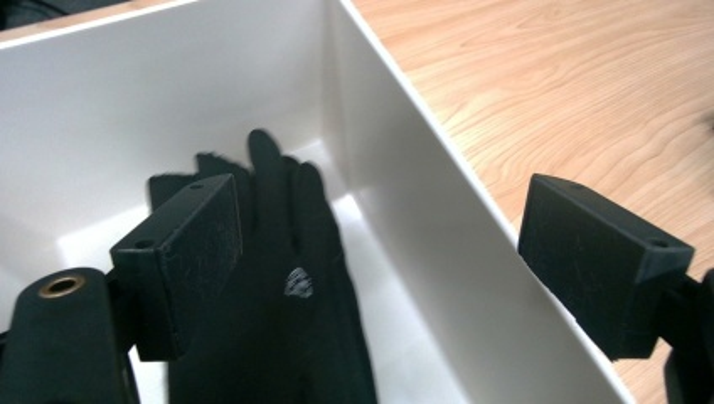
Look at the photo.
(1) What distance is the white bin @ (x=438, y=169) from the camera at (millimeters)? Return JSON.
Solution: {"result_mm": 158}
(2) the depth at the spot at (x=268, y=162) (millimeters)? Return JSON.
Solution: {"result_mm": 279}
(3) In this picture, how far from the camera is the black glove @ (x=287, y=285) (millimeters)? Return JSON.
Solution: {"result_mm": 251}
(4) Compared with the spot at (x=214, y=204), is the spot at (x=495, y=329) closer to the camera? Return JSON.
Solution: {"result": false}
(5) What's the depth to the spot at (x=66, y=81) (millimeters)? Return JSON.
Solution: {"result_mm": 162}
